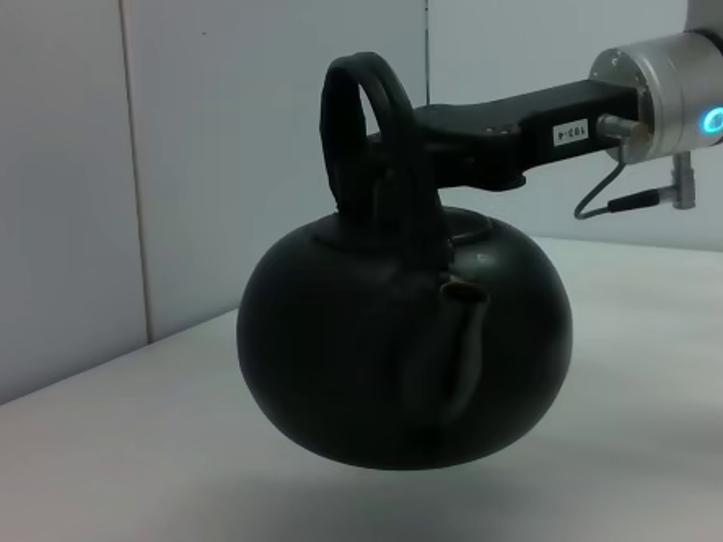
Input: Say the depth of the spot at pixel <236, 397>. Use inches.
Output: 23.0 in
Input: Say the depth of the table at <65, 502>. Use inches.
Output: 18.2 in
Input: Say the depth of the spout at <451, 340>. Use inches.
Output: 12.8 in
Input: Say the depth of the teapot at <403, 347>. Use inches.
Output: 12.9 in
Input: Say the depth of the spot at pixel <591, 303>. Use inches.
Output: 29.4 in
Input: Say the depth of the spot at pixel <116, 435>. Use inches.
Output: 21.1 in
